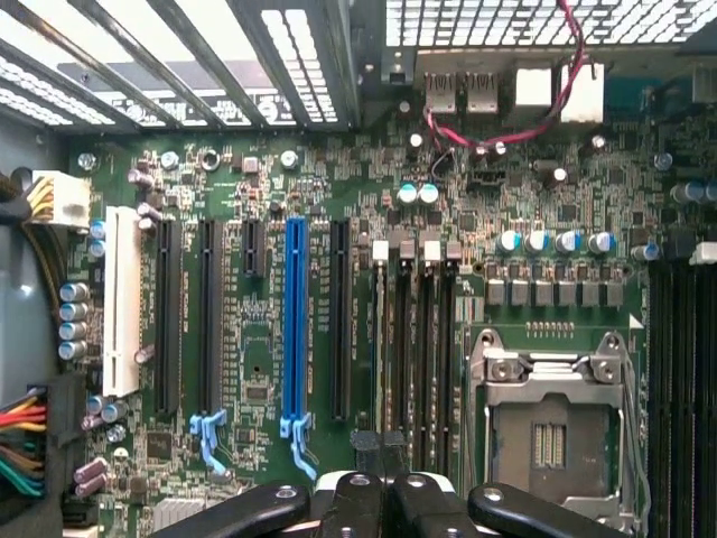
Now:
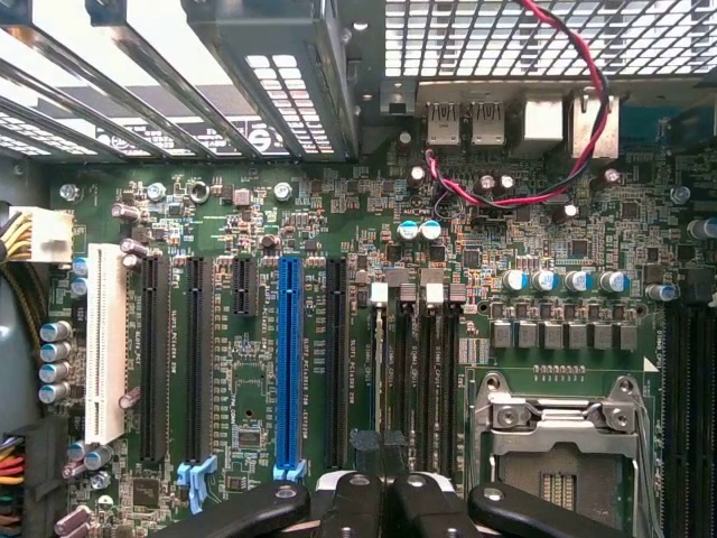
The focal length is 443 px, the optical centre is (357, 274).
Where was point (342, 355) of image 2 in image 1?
[345, 313]
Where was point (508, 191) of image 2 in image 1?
[501, 158]
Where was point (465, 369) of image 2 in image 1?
[461, 326]
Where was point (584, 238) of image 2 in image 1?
[573, 202]
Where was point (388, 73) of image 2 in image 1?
[388, 42]
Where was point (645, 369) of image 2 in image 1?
[631, 325]
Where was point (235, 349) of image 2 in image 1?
[244, 308]
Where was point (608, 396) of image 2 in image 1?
[596, 350]
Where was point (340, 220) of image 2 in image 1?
[343, 186]
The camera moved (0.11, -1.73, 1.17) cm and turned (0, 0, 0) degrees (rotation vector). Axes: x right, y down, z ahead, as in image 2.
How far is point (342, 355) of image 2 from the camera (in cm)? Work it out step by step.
In image 1: (345, 313)
Lens distortion: small
With the camera's turn undone = (345, 313) rotated by (0, 0, 0) degrees = (345, 313)
Shift in y = 313 - 355 = -42 px
Pixels from centre = 313 - 274 = 39 px
Depth = (focal length * move down - pixels from centre * move ahead) / shift = (443 * (-1.73) - 39 * 1.17) / (-42) = (-766.39 - 45.63) / (-42) = -812.02 / (-42) = 19.3 cm
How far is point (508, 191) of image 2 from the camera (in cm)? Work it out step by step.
In image 1: (501, 158)
Lens distortion: small
With the camera's turn undone = (501, 158) rotated by (0, 0, 0) degrees = (501, 158)
Shift in y = 158 - 191 = -33 px
Pixels from centre = 158 - 274 = -116 px
Depth = (focal length * move down - pixels from centre * move ahead) / shift = (443 * (-1.73) - (-116) * 1.17) / (-33) = (-766.39 - (-135.72)) / (-33) = -630.67 / (-33) = 19.1 cm
